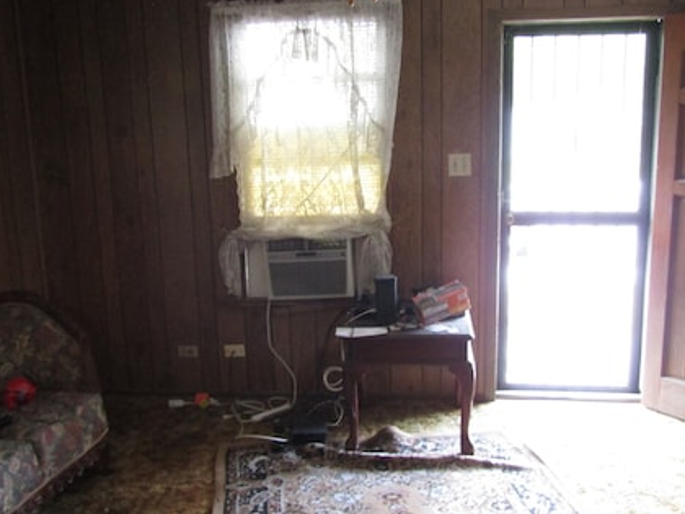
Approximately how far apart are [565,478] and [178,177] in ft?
7.85

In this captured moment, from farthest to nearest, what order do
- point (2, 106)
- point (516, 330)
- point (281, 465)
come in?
point (516, 330), point (2, 106), point (281, 465)

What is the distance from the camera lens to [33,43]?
11.9 ft

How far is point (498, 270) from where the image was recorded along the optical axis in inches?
138

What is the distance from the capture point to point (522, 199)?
352cm

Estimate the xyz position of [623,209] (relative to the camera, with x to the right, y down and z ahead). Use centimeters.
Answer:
(145, -24, 346)

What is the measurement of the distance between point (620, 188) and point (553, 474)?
4.98 ft

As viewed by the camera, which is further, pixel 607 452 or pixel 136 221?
pixel 136 221

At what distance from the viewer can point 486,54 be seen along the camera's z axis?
3.32 m

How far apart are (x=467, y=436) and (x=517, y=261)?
158 centimetres

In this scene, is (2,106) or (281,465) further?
(2,106)

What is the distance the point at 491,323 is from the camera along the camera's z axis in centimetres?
354

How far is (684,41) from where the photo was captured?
121 inches

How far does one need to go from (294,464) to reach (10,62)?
8.12 ft

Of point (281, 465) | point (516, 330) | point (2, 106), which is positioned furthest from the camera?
point (516, 330)

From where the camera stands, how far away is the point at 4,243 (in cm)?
355

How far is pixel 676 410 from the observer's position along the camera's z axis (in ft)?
10.9

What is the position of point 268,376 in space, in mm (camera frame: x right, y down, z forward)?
(-406, 657, 3777)

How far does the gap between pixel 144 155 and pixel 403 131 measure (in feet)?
4.49

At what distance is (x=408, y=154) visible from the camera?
3461 millimetres

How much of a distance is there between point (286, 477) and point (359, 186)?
142 centimetres

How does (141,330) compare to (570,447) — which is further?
(141,330)

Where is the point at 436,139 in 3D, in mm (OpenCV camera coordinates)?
(473, -589, 3431)
